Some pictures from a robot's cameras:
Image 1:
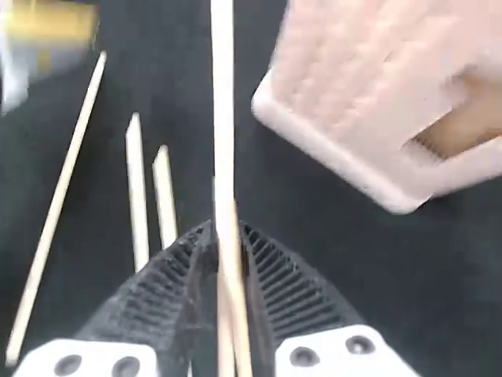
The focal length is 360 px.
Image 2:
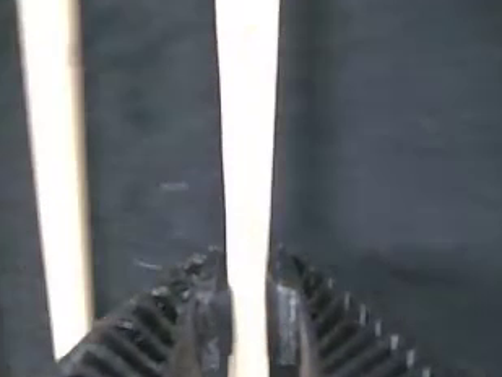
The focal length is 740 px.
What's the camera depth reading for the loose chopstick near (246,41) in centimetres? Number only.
12.0
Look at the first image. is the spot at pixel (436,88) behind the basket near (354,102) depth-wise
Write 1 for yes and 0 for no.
0
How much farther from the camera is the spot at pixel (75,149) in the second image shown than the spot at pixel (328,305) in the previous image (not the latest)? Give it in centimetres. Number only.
3.8
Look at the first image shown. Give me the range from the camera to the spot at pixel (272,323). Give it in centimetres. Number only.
8.4
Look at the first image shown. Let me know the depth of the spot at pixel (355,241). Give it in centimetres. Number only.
23.3
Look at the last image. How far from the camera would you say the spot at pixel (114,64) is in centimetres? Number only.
12.2
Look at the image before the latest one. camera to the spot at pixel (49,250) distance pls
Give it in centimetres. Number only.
20.4
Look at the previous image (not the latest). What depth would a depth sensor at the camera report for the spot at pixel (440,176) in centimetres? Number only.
21.4
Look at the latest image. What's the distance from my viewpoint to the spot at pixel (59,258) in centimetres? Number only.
13.5
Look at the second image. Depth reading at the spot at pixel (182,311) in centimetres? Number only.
11.5
